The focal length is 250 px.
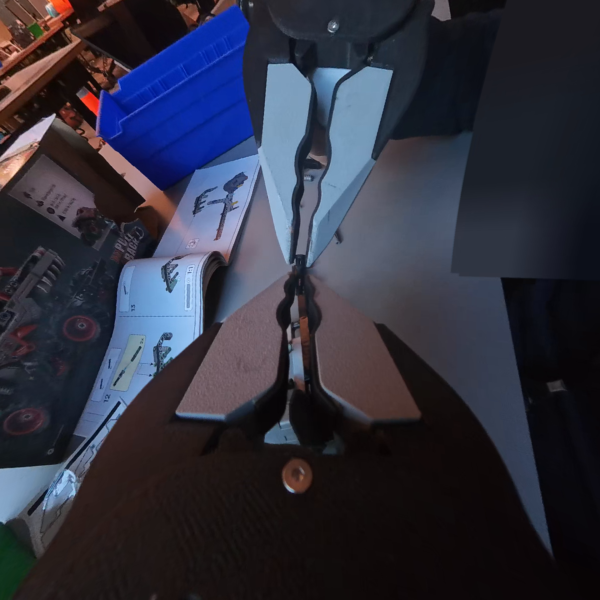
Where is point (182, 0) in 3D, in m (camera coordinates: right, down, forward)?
(-1.164, -2.966, 2.490)

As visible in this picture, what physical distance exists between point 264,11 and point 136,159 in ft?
1.076

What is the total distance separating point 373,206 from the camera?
0.858 feet

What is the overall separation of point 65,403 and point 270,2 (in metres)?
0.342

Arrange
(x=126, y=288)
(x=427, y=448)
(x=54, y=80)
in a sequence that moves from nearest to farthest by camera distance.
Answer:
(x=427, y=448) < (x=126, y=288) < (x=54, y=80)

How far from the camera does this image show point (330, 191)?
0.432ft

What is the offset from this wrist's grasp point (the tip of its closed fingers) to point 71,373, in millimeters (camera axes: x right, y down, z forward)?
(-222, 87, 93)

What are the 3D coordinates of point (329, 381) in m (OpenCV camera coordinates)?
(0.009, 0.024, 0.073)

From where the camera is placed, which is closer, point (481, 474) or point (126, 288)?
point (481, 474)

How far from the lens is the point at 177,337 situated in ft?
0.818

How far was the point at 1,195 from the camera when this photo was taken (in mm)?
208

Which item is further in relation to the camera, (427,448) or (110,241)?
(110,241)

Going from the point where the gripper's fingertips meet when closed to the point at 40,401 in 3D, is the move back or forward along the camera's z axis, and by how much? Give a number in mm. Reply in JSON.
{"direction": "forward", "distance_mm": 70}

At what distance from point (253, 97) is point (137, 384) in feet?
0.844

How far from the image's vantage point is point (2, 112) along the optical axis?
1.160 m

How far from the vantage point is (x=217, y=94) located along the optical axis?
0.346 metres

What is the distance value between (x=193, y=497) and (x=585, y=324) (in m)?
0.248

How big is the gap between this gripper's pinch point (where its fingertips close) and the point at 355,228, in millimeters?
130

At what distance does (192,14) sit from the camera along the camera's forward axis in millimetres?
2696

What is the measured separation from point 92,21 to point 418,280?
5191mm

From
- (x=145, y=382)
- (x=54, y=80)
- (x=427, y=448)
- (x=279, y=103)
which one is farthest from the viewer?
(x=54, y=80)

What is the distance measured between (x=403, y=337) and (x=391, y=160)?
20.8cm

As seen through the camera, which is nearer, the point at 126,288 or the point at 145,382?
the point at 145,382

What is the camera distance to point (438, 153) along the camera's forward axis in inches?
10.50

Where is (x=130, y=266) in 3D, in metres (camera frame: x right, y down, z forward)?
(-0.197, -0.039, 0.293)

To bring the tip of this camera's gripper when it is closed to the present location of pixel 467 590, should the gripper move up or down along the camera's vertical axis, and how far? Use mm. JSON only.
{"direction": "down", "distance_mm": 58}

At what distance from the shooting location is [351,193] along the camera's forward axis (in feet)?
0.436
